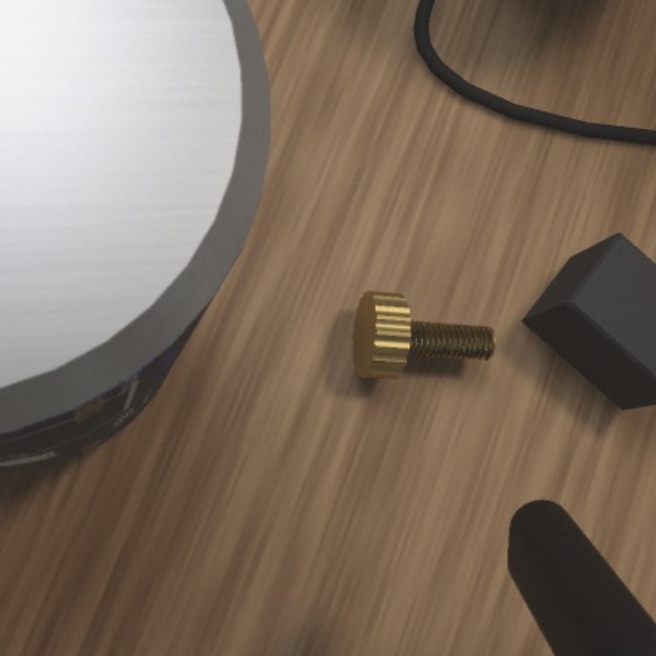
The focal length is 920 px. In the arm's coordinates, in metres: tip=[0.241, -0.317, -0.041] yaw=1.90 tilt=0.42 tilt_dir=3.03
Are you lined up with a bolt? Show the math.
Bolt: at (399, 337)
Going straight down, the gripper lands at: (181, 532)
Gap right in the image ≈ 0.044 m
Gap up in the image ≈ 0.041 m
Image right, in the arm's axes = (cos(yaw), sin(yaw)) = (cos(1.90), sin(1.90)) = (-0.323, 0.946)
Image up, in the arm's axes = (-sin(yaw), cos(yaw)) = (-0.946, -0.323)
Move = gap right * image right + gap up * image up = 0.044 * (-0.323, 0.946) + 0.041 * (-0.946, -0.323) = (-0.053, 0.028) m
Goal = tip + move = (0.241, -0.317) + (-0.053, 0.028) = (0.188, -0.289) m
Distance to move = sqrt((-0.053)^2 + 0.028^2) = 0.060 m
Lined up (within 0.02 m)? 0.060 >= 0.02, so no
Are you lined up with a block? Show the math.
Block: at (625, 324)
Going straight down, the gripper lands at: (181, 532)
Gap right in the image ≈ 0.094 m
Gap up in the image ≈ 0.045 m
Image right, in the arm's axes = (cos(yaw), sin(yaw)) = (cos(1.90), sin(1.90)) = (-0.323, 0.946)
Image up, in the arm's axes = (-sin(yaw), cos(yaw)) = (-0.946, -0.323)
Move = gap right * image right + gap up * image up = 0.094 * (-0.323, 0.946) + 0.045 * (-0.946, -0.323) = (-0.073, 0.074) m
Goal = tip + move = (0.241, -0.317) + (-0.073, 0.074) = (0.168, -0.243) m
Distance to move = sqrt((-0.073)^2 + 0.074^2) = 0.104 m
Lined up (within 0.02 m)? 0.104 >= 0.02, so no
